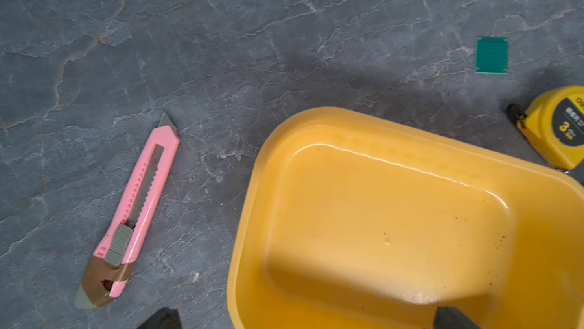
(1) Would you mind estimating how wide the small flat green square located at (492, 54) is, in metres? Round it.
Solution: Probably around 0.03 m.
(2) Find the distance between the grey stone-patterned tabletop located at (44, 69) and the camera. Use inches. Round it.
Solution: Its depth is about 9 in.
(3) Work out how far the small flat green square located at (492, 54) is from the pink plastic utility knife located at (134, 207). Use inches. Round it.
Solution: ~13 in
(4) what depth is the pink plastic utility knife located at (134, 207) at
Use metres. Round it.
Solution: About 0.22 m.
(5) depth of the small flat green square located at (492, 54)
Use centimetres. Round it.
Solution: It's roughly 24 cm from the lens.
